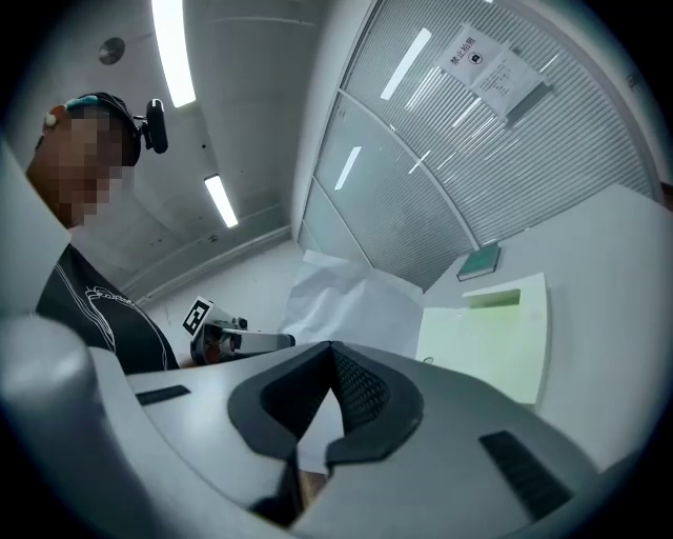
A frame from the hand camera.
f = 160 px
Input: Looking at this photo, what's the depth of the surface at x=190, y=297, in feet? Leave out the unit.
Output: 10.6
Input: Looking at this photo, what's the depth of the surface at x=355, y=251, in feet? Leave out the unit.
Output: 6.5
Input: Looking at this photo, what's the depth of the surface at x=233, y=192, in feet? Leave out the unit.
Output: 9.1
Input: Looking at this photo, what's the depth of the surface at x=273, y=188, in feet? Leave out the unit.
Output: 10.9
Input: Looking at this photo, what's the depth of the surface at x=395, y=214, in feet? Leave out the unit.
Output: 4.0
